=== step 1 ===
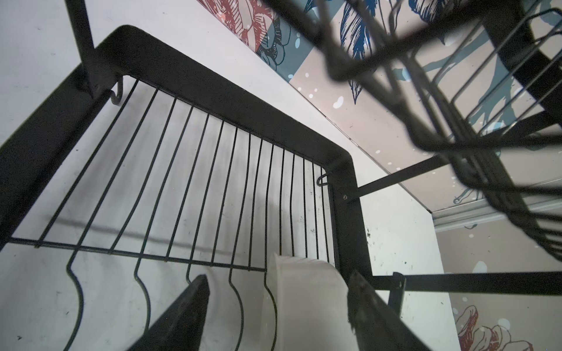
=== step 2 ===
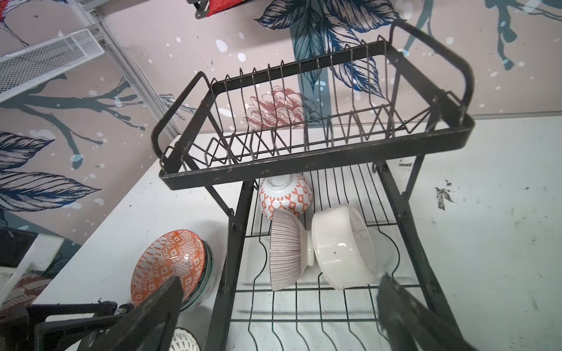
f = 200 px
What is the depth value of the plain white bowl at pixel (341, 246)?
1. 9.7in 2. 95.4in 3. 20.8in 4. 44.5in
1
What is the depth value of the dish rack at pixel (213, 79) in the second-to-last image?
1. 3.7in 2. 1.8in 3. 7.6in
3
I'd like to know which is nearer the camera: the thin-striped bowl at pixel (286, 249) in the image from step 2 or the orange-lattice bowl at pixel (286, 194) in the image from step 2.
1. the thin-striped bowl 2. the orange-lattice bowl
1
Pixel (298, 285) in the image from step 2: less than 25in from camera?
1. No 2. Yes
2
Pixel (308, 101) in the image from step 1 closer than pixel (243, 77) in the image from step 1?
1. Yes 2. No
2
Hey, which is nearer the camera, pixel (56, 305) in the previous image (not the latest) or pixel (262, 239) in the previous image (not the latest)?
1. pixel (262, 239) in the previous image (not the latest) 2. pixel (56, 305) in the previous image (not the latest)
2
